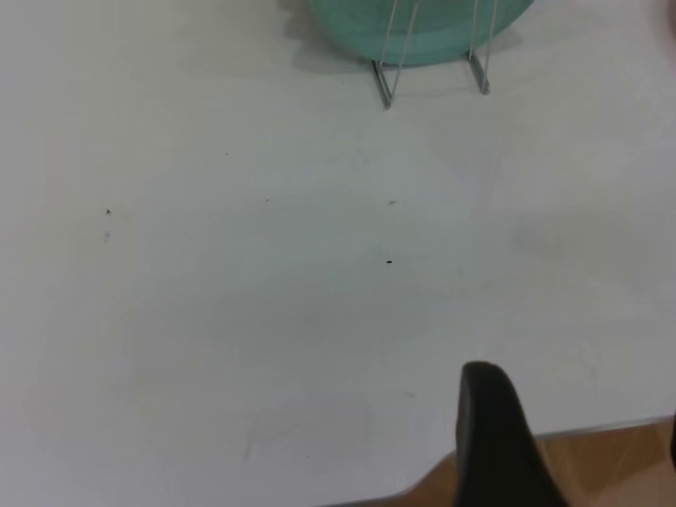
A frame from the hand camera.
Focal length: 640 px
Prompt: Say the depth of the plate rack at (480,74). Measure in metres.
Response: about 0.552 m

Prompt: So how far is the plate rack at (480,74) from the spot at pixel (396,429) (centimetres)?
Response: about 31.0 cm

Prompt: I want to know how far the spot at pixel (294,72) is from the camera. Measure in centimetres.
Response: about 55.2 cm

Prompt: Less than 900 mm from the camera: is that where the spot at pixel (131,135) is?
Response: yep

